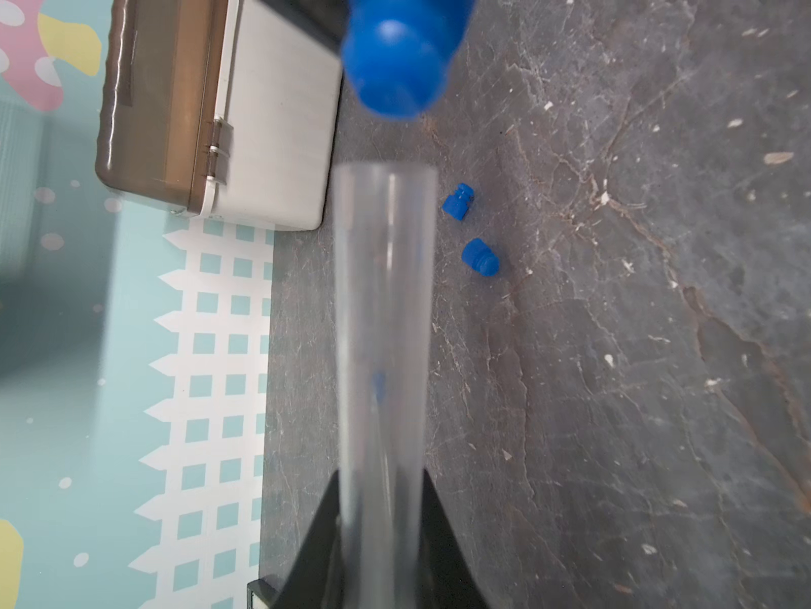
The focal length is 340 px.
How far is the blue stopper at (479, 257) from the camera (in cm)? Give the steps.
Real span ≈ 2.5 cm
Edge pixels: (466, 245), (496, 272)
Apparent span = √((496 − 466)² + (272 − 245)²) = 40 px
Distance = focal length × real span ÷ apparent span = 340 × 2.5 ÷ 40 = 21.2 cm
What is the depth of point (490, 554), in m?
0.20
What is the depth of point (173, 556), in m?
0.47
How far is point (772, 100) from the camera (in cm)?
12.2
